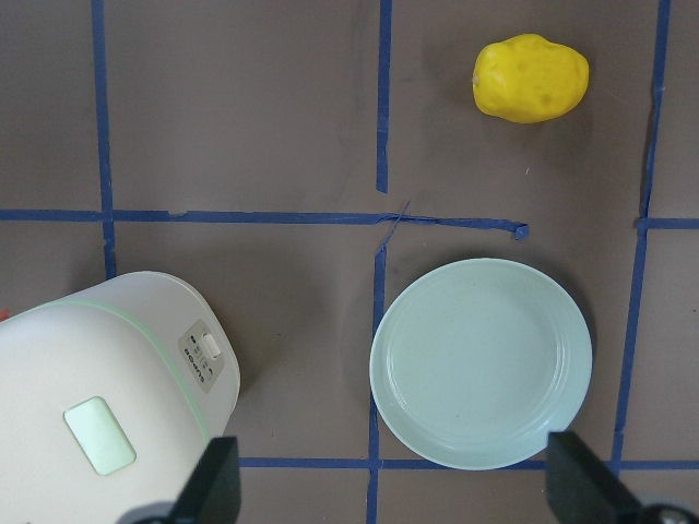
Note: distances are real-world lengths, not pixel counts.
point [340, 49] distance from point [295, 306]: 9.0 in
Euclidean point [248, 35]–point [613, 246]: 14.6 in
point [613, 246] camera depth: 18.1 in
proximity winner point [59, 431] vs point [410, 185]: Point [59, 431]
depth at point [268, 485]: 19.5 in
estimated depth of point [248, 35]: 16.8 in
point [295, 306] z distance from camera: 18.3 in
distance from point [59, 431] to point [268, 485]: 10.1 in
